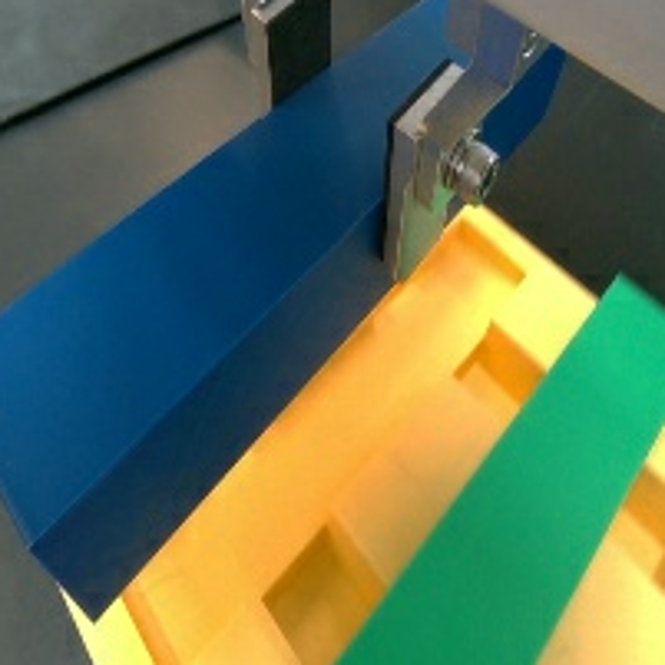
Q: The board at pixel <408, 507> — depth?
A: 18.9 cm
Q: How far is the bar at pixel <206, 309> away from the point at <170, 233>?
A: 1.8 cm
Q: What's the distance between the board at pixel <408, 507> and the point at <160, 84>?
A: 33.0 cm
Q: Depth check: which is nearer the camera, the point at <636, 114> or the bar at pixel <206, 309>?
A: the bar at pixel <206, 309>
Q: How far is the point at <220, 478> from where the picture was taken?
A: 11.9 cm
